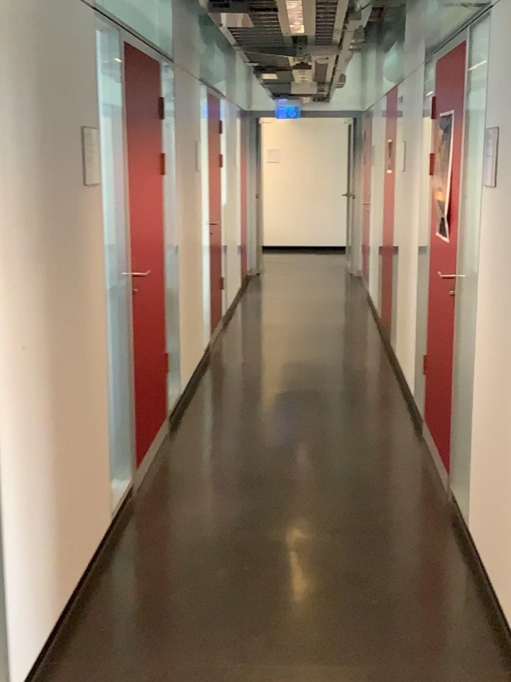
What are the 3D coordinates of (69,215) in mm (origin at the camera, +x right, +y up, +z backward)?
(-651, 437, -3128)

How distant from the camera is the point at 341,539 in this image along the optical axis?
12.5ft

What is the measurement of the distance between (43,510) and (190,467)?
1.90m

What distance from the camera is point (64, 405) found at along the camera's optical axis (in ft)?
10.4

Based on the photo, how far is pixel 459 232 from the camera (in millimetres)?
3810

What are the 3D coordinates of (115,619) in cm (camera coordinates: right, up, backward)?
(-49, -97, -317)

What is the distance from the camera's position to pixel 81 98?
3.16m

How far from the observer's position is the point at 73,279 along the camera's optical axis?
323 cm

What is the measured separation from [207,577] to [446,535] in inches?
41.3

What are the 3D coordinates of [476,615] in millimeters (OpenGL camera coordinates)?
(779, -965, -3169)

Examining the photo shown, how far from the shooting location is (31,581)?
8.99ft

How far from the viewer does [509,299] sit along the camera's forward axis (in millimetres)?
2876

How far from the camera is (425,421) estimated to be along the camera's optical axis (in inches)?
194

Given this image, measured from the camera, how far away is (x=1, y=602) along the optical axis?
2577 millimetres
